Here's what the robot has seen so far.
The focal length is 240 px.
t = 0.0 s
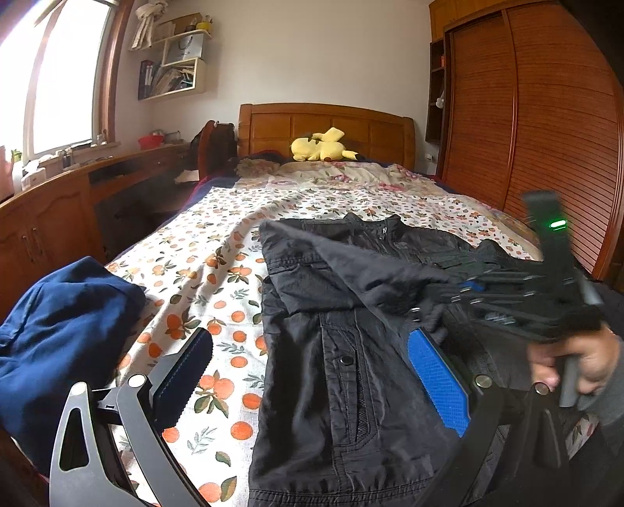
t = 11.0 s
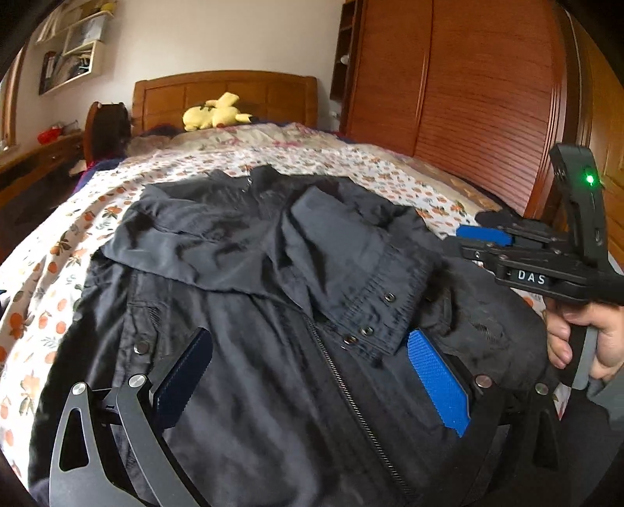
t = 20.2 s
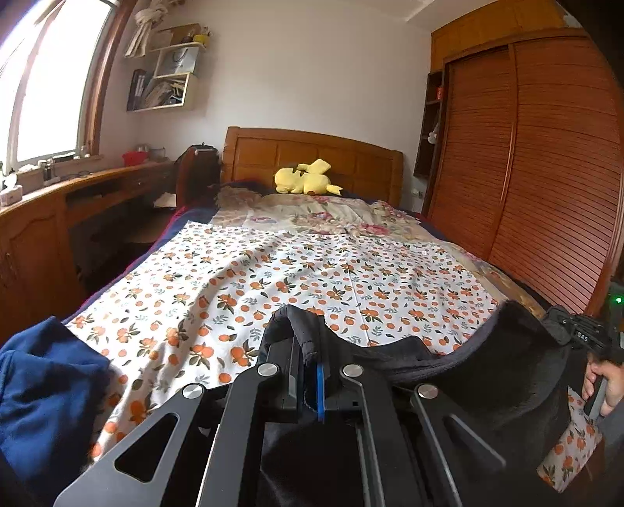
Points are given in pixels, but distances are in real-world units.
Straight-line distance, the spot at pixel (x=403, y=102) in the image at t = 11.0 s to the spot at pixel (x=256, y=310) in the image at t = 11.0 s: 1.34 metres.
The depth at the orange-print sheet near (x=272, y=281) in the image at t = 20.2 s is 0.64 metres.
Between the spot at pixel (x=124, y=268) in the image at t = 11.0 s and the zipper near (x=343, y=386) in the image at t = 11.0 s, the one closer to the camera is the zipper near (x=343, y=386) in the image at t = 11.0 s.
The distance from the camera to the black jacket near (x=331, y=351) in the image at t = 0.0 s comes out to 0.28 metres.
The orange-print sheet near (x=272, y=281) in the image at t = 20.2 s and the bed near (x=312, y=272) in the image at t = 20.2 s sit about 0.14 metres from each other.
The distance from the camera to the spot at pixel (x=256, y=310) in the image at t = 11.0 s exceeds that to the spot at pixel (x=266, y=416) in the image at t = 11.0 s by 0.08 metres.
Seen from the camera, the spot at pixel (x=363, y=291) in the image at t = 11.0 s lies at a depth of 0.21 metres.
